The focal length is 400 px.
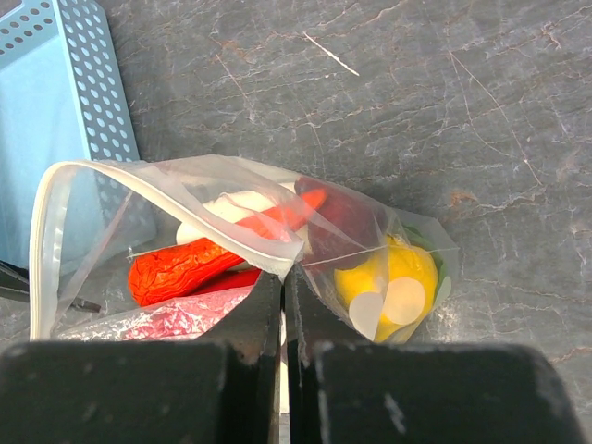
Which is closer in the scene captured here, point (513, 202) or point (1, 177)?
point (513, 202)

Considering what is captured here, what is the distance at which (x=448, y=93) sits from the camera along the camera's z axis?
32.0 cm

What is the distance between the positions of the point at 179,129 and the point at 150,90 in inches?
2.31

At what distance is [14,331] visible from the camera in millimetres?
421

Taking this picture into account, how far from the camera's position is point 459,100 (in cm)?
31.7

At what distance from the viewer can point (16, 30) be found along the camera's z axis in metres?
0.424

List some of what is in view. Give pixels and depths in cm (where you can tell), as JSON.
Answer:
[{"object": "food", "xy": [204, 264], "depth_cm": 22.6}, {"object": "zipper", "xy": [38, 268]}]

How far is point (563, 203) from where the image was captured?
288mm

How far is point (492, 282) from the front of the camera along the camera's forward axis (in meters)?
0.296

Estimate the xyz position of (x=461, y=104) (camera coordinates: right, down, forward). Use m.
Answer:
(0.130, -0.093, 0.317)

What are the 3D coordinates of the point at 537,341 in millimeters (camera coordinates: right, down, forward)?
(171, 85, 283)

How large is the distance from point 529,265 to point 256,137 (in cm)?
24.3

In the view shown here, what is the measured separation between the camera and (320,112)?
0.349 meters

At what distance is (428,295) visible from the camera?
0.901 feet

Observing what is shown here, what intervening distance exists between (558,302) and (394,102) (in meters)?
0.193

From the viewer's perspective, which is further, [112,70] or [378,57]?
[112,70]

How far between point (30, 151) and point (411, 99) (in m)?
0.409

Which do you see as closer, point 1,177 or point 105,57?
point 105,57
